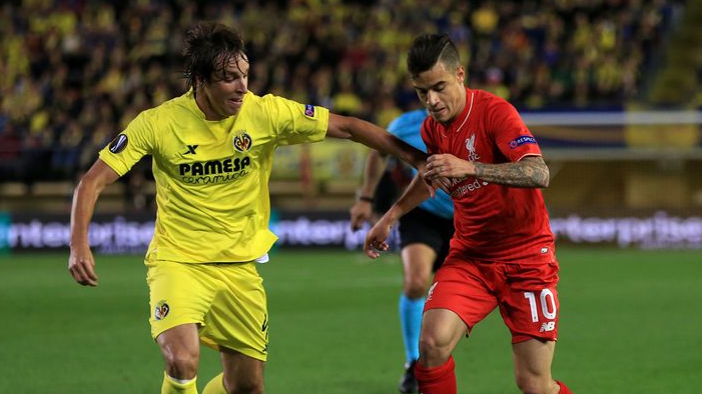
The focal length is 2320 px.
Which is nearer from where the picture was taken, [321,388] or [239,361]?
[239,361]

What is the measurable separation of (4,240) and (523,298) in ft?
103

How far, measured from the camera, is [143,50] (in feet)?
163

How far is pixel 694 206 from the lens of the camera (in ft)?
137

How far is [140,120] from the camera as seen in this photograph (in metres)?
11.1

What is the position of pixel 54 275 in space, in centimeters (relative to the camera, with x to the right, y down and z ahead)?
(-436, 116, 3408)

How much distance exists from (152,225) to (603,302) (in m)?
16.2

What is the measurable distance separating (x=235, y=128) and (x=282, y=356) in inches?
307

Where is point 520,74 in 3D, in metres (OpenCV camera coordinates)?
(3.40, -2.47, 46.55)

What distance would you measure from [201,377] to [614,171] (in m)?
28.4

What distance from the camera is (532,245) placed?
11.2m

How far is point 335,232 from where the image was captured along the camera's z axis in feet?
138

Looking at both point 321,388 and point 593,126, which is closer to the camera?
point 321,388

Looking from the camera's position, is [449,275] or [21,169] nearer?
[449,275]

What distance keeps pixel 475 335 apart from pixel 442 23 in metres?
30.0

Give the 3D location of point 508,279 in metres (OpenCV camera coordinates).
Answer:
(0.76, 0.40, 11.19)

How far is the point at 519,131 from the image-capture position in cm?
1070

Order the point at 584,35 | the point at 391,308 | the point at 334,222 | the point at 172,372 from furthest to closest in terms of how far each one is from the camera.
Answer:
the point at 584,35
the point at 334,222
the point at 391,308
the point at 172,372

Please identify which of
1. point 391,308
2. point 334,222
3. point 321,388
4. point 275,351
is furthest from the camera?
point 334,222

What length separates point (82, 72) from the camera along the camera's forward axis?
4964 cm

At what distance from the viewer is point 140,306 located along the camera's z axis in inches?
1032

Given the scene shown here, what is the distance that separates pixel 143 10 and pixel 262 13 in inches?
108

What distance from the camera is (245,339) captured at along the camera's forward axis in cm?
1147
